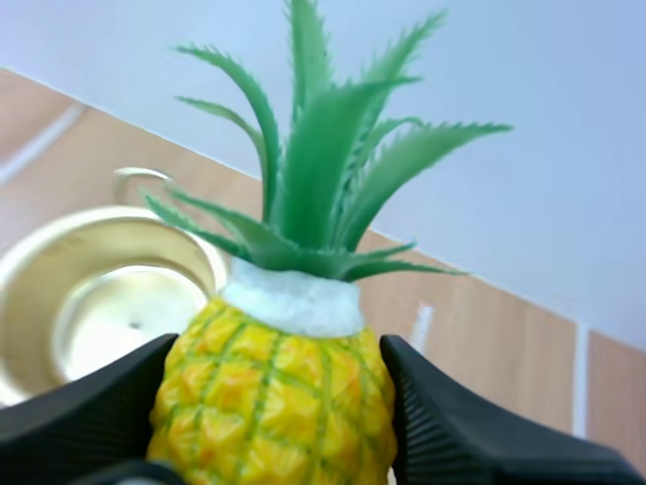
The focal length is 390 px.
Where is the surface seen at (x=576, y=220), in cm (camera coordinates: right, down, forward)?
(20.5, -2.1, 31.6)

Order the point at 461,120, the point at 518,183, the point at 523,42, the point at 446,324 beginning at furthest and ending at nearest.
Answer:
the point at 446,324 > the point at 518,183 > the point at 461,120 > the point at 523,42

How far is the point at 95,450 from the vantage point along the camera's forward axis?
3.12 inches

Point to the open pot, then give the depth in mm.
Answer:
(95, 297), 308 mm

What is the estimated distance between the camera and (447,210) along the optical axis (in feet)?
1.197

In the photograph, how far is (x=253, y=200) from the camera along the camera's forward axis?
1.412 feet

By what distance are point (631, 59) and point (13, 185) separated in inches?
20.39

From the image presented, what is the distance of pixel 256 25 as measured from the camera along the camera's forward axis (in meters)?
0.293

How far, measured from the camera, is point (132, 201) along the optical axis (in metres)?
0.404

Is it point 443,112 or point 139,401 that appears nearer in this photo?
point 139,401

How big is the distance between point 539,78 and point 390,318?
0.236 m

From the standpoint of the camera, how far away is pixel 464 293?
1.351ft

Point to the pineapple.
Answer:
[273,394]

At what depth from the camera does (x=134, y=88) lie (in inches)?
15.94

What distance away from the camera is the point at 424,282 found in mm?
411

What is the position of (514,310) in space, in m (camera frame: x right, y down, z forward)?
(0.199, 0.068, 0.410)

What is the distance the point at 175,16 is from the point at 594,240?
1.289 ft

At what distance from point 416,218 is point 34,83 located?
475 mm

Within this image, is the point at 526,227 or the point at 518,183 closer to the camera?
the point at 518,183
